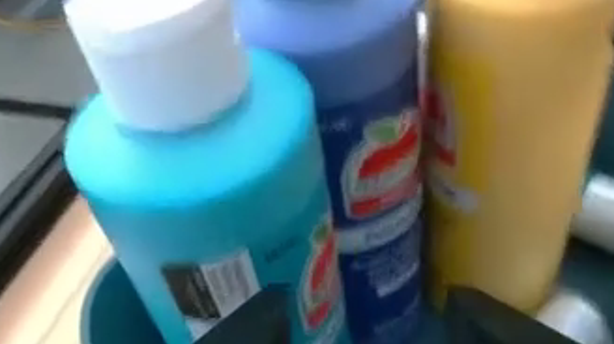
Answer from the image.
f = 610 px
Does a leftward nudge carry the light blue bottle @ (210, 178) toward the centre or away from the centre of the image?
away from the centre
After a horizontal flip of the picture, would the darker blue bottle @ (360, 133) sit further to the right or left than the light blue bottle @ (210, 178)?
left
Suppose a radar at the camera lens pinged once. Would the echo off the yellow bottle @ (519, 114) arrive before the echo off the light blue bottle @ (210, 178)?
no
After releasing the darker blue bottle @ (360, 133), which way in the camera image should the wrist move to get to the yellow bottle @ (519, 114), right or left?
right
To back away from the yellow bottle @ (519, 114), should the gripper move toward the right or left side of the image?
left
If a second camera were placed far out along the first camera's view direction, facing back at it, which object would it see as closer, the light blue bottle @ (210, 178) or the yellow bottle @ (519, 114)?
the yellow bottle
